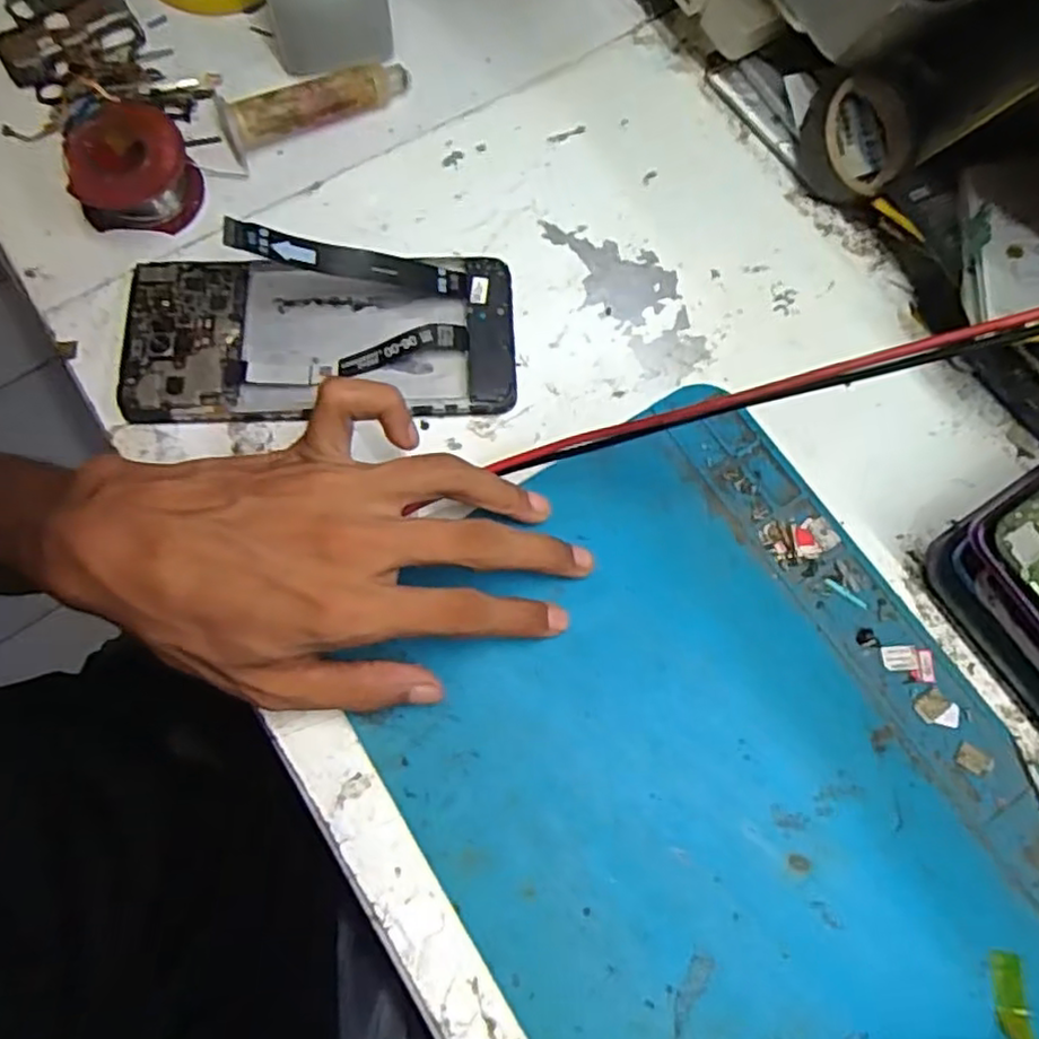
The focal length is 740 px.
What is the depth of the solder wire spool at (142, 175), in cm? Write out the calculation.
Endpoints: (65, 172), (201, 172)
Actual span ~ 6.0 cm
Apparent span = 201 - 65 = 136 px
Distance = focal length * actual span / apparent span = 740 * 6.0 / 136 = 32.6 cm
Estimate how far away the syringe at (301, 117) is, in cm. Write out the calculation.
Endpoints: (220, 129), (409, 87)
Actual span ~ 9.0 cm
Apparent span = sqrt((409 - 220)**2 + (129 - 87)**2) = 194 px
Distance = focal length * actual span / apparent span = 740 * 9.0 / 194 = 34.3 cm
